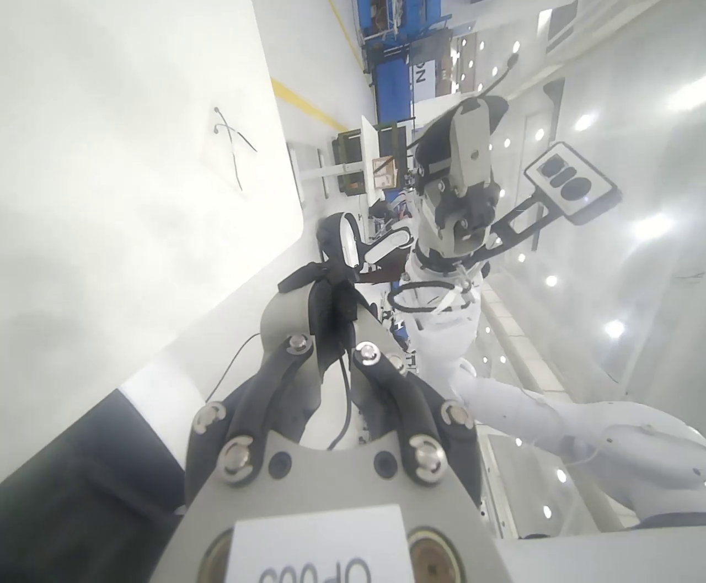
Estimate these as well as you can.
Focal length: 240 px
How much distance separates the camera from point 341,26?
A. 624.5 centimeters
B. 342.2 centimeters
B.
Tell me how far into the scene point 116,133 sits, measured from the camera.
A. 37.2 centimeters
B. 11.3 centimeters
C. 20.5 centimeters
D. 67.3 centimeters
C.
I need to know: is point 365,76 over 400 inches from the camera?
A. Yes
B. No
B.
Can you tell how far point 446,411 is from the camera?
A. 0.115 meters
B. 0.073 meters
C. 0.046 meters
B.
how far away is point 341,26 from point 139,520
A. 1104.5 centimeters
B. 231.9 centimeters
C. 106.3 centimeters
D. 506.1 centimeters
D.
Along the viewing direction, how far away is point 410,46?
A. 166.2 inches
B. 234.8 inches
A.
